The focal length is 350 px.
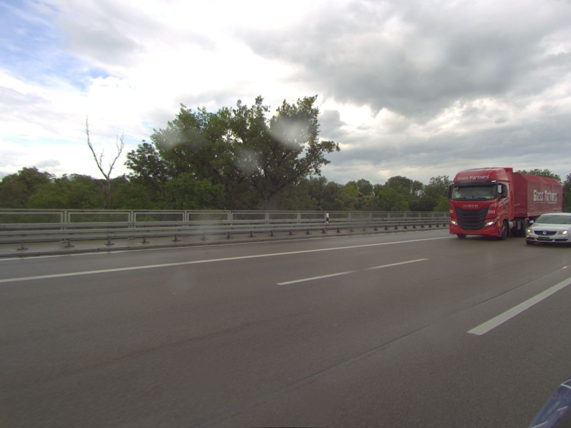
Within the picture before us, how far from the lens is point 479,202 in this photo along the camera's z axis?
1861cm

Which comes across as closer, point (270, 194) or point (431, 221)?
point (431, 221)

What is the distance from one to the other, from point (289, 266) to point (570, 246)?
13040 mm

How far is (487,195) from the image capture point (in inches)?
724

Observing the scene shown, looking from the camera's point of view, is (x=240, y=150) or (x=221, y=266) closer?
(x=221, y=266)

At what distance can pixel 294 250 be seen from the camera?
1298 centimetres

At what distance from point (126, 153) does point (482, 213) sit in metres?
43.3

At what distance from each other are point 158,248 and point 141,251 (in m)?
0.81

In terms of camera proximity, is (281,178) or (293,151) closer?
(281,178)

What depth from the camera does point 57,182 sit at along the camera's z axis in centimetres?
3295

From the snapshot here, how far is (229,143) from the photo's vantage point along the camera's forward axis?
37.8 m

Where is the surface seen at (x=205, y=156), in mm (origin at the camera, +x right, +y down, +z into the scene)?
(-8196, -5720, 36211)

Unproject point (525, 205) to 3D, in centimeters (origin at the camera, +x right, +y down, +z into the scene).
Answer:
(1447, -48, 2126)

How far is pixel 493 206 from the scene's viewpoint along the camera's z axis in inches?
713

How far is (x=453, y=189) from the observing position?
2005 centimetres

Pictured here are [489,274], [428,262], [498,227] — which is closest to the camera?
[489,274]

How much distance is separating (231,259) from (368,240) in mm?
9000

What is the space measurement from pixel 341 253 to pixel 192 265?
532cm

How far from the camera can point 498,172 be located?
18.3 m

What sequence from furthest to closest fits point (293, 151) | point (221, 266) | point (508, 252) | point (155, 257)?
point (293, 151)
point (508, 252)
point (155, 257)
point (221, 266)

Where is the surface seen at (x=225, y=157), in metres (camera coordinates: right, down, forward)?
(-5.22, -4.73, 30.88)

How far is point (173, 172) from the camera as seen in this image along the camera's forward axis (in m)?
40.9

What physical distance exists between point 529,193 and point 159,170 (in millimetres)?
39292
